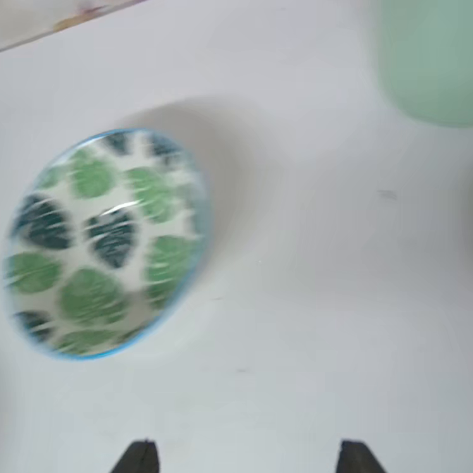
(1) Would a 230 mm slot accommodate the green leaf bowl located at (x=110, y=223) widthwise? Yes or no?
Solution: Yes.
